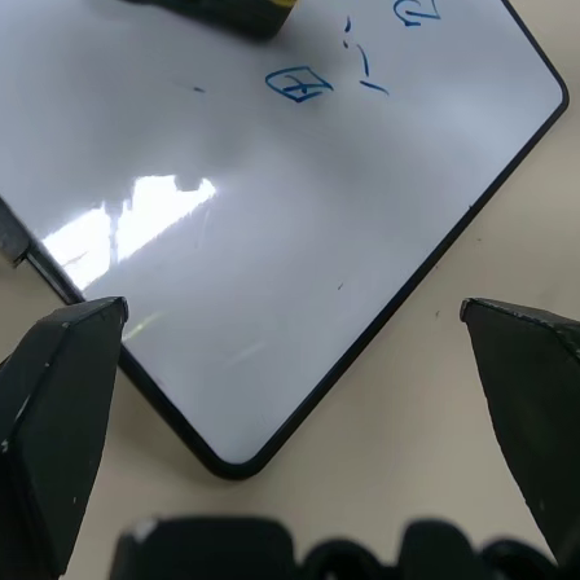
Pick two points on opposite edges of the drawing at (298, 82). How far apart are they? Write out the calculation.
Real size: about 1.4 cm
Opposite edges: (293, 68), (304, 100)
Apparent size = sqrt((304 - 293)^2 + (100 - 68)^2) = 34 px
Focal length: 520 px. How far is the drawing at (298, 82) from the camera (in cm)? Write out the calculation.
Depth = focal length * real size / apparent size = 520 * 1.4 / 34 = 21.4 cm
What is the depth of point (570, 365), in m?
0.072
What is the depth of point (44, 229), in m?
0.150
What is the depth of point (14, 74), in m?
0.156
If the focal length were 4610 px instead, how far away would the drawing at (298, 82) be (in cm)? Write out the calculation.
Depth = focal length * real size / apparent size = 4610 * 1.4 / 34 = 189.8 cm
